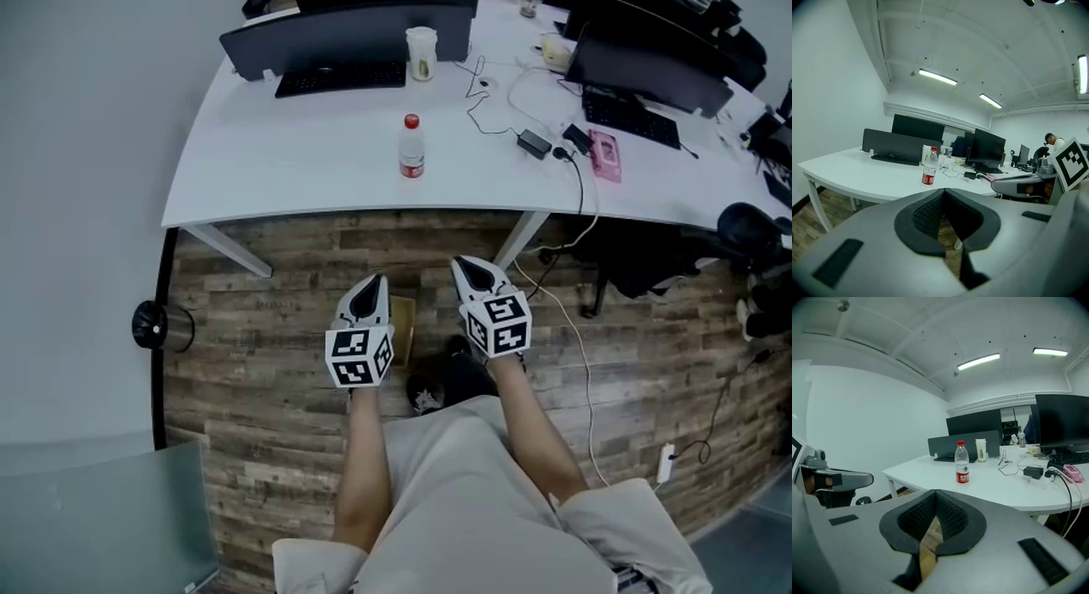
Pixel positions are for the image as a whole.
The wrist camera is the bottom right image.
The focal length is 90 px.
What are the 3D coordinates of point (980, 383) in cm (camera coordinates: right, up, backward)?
(151.6, 234.7, -278.1)

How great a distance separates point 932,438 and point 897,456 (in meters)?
0.947

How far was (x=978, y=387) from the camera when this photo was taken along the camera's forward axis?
286.4cm

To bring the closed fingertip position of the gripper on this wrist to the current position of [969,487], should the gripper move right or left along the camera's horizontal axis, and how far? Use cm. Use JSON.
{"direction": "right", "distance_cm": 15.2}

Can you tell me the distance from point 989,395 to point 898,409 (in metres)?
3.043

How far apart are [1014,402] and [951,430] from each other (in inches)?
119.01

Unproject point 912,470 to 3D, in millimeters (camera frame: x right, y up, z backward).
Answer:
(-248, -223, -756)

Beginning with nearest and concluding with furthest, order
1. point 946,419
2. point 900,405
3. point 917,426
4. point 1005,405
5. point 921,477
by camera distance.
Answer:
point 921,477 → point 946,419 → point 900,405 → point 917,426 → point 1005,405

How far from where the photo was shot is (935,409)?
9.208ft

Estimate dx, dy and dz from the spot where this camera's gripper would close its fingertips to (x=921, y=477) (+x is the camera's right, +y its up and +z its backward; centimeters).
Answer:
(-13.0, -17.3, -49.4)

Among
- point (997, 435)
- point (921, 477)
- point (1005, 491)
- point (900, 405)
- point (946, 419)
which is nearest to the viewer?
point (1005, 491)

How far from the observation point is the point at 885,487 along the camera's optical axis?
1.328m

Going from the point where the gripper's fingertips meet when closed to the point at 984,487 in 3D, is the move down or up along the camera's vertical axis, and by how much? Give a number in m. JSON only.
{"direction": "down", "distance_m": 0.148}

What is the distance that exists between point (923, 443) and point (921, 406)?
3.307 ft

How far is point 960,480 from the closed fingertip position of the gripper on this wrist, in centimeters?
30.8

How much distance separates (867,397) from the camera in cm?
113.7

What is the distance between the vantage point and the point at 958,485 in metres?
0.393

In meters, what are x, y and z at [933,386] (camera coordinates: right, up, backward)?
(-0.248, 2.253, -2.990)

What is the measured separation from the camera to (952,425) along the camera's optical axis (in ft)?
3.419

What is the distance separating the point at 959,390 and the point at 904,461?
343.5 cm

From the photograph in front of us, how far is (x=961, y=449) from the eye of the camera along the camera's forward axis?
0.379m

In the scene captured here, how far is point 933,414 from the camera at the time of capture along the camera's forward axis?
266.1cm

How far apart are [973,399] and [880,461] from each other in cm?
354.4

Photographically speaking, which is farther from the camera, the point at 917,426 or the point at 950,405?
the point at 950,405

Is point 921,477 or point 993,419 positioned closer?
point 921,477

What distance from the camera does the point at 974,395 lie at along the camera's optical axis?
3.006 m

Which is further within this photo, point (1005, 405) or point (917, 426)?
point (1005, 405)
